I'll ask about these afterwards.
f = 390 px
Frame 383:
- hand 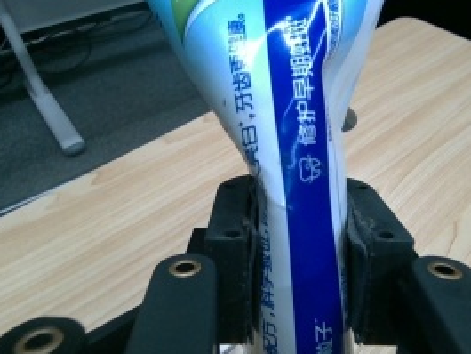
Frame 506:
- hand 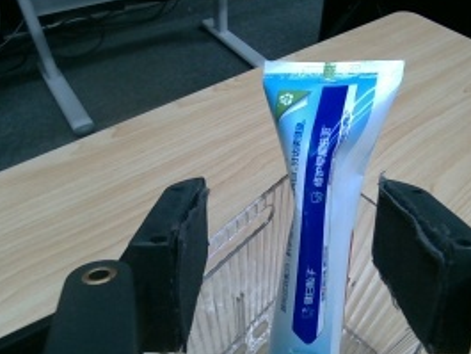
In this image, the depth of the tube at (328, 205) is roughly 15.1 centimeters.
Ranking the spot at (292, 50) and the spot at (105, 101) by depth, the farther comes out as the spot at (292, 50).
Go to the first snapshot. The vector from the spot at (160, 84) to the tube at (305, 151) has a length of 150.0 centimeters.
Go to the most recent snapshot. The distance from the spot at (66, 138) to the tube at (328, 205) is 129.5 centimeters.
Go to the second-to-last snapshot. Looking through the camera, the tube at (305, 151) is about 8.3 centimeters away.
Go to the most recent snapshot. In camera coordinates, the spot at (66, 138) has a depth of 129.6 centimeters.
